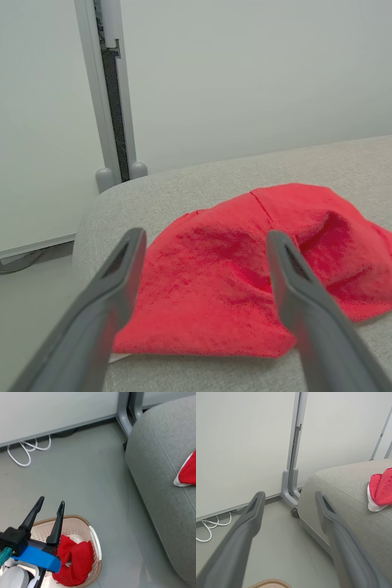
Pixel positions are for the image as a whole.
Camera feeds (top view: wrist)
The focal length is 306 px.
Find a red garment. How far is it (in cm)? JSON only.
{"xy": [249, 276], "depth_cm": 20.6}
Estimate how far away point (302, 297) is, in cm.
7.5
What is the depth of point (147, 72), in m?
0.627
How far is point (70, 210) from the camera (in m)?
0.728
